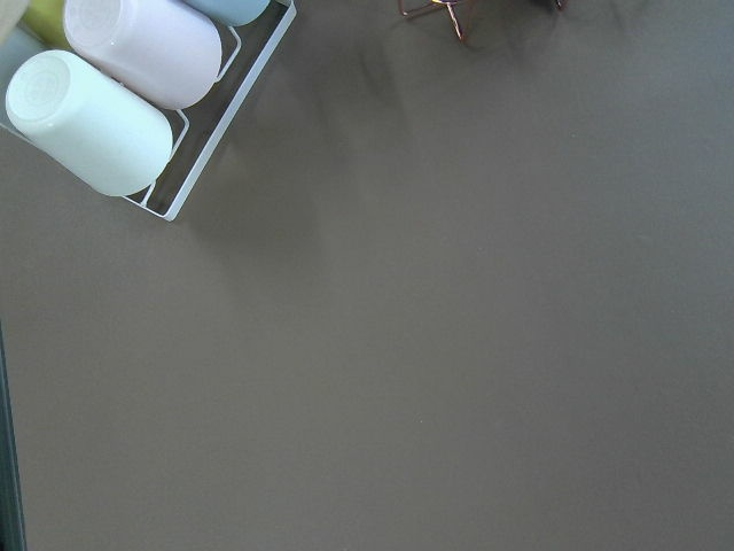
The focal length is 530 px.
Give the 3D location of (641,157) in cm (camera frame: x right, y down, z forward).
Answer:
(22.4, -9.9, 43.6)

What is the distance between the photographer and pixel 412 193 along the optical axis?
45.3 centimetres

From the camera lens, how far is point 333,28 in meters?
0.49

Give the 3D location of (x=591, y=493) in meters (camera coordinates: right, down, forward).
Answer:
(0.167, 0.160, 0.398)

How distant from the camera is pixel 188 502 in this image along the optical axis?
42.9 centimetres

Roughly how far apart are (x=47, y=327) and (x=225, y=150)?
220 mm

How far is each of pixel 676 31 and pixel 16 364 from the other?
637 millimetres

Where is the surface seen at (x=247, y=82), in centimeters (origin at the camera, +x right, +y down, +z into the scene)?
(-10.8, -17.7, 47.9)

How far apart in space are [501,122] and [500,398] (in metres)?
0.23

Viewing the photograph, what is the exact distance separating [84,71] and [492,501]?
40.7cm

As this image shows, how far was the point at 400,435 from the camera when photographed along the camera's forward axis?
0.42m

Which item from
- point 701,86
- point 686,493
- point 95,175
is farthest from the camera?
point 701,86

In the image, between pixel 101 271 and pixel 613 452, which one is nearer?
pixel 613 452

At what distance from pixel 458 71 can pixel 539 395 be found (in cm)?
28.2

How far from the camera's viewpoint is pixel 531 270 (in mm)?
431

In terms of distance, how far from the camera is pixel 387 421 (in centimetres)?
42.3

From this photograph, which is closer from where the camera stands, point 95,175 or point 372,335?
point 95,175

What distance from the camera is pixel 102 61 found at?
33.7 cm

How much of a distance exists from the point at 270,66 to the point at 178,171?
0.13 m

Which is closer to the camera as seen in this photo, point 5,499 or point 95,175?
point 95,175

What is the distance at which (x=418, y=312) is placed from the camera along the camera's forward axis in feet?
1.43

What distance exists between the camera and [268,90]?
0.48 metres

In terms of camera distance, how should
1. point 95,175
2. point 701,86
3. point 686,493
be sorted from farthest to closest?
point 701,86 > point 686,493 > point 95,175
